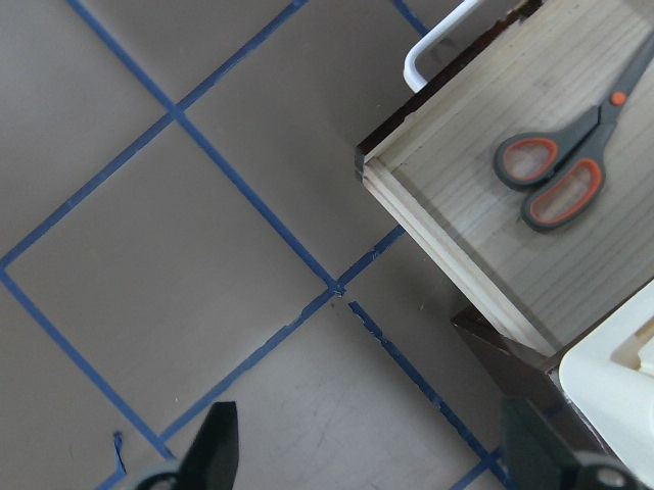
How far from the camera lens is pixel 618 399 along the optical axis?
0.777 ft

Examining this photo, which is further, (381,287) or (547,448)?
(381,287)

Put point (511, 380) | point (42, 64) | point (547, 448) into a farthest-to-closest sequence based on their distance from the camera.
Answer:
point (42, 64)
point (511, 380)
point (547, 448)

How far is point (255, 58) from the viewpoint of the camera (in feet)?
1.56

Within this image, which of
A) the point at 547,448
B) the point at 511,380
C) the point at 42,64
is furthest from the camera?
the point at 42,64

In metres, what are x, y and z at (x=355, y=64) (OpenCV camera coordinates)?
(0.024, -0.182, 0.479)

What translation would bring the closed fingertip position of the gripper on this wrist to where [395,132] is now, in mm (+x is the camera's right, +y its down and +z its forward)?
(34, -138, 176)

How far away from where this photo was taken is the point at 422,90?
333 mm

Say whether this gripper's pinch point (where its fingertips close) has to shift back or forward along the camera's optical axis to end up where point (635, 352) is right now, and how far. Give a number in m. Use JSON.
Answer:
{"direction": "forward", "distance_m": 0.091}

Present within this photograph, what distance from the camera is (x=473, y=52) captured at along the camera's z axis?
1.086 feet

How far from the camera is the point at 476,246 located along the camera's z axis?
14.49 inches

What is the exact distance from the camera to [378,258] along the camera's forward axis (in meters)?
0.48

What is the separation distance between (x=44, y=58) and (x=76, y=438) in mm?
383

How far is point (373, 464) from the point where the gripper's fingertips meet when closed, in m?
0.36

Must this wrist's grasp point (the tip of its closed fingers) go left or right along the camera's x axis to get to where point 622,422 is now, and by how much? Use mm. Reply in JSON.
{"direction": "right", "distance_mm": 135}

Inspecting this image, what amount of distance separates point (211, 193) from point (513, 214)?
11.24 inches

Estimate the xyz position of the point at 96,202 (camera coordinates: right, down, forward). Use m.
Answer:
(-0.235, -0.042, 0.473)

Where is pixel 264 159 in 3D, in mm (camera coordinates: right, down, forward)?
(-68, -85, 477)

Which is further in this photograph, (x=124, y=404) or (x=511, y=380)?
(x=124, y=404)

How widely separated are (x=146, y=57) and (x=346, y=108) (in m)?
0.21

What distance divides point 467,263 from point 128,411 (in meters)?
0.36

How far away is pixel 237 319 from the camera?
1.566 ft

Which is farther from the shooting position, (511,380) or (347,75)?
(347,75)

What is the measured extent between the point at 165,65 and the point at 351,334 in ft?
1.08

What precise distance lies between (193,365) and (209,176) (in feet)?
0.63

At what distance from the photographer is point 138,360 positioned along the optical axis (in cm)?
47.5

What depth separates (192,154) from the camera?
0.47m
